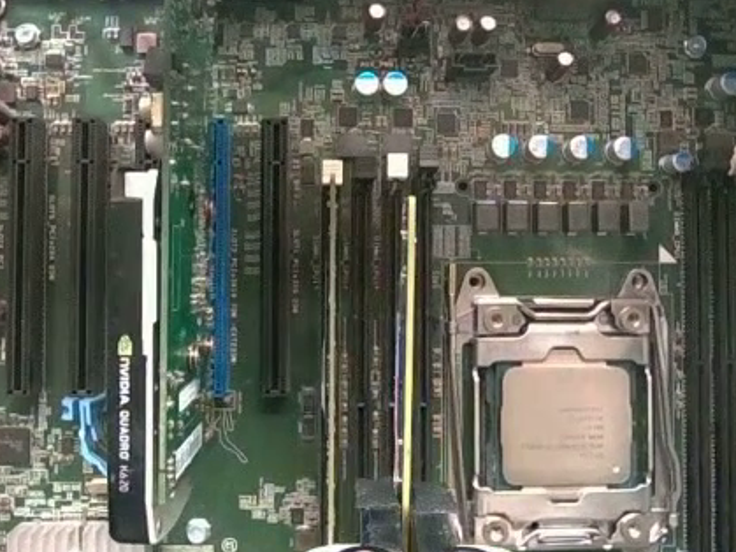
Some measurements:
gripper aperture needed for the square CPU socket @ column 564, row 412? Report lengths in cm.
4.3
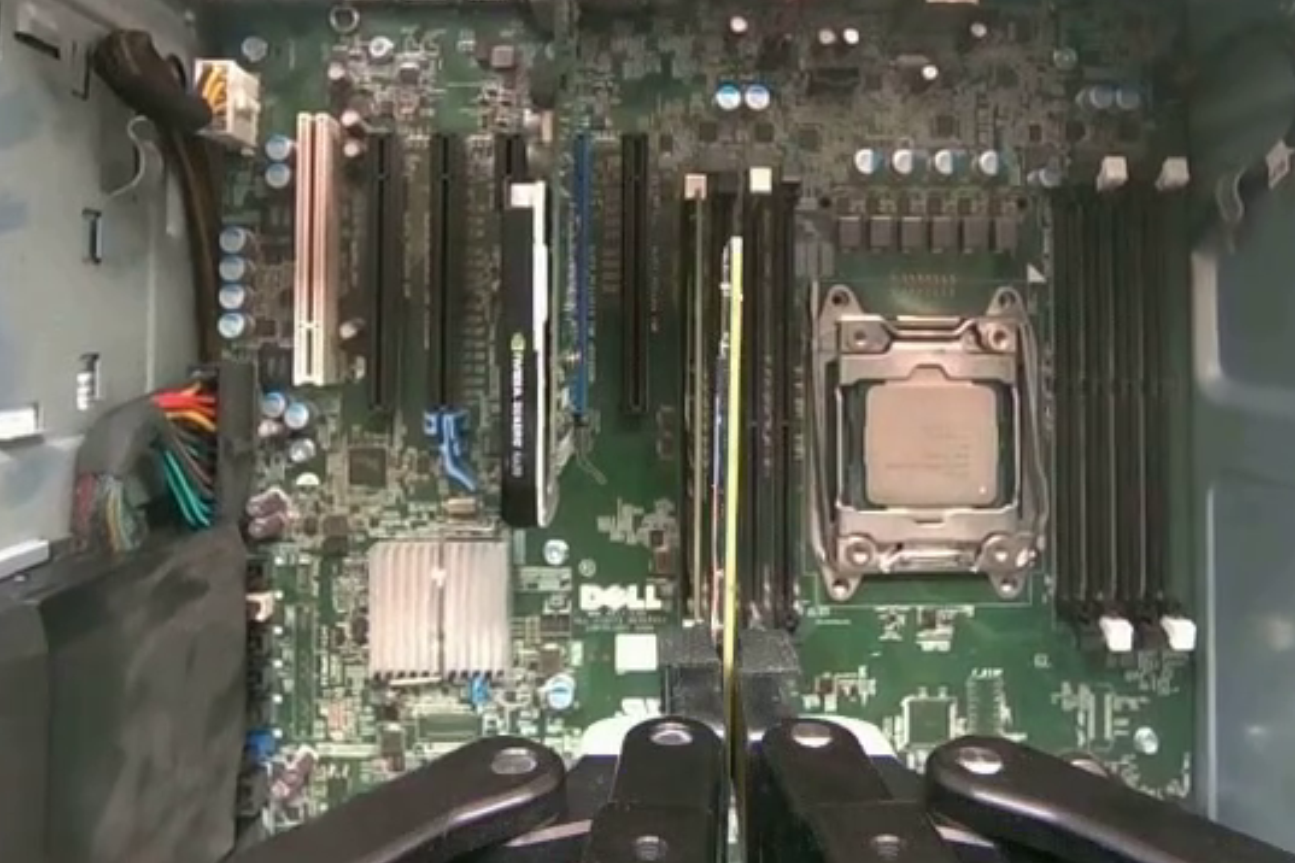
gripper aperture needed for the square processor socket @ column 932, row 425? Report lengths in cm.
4.3
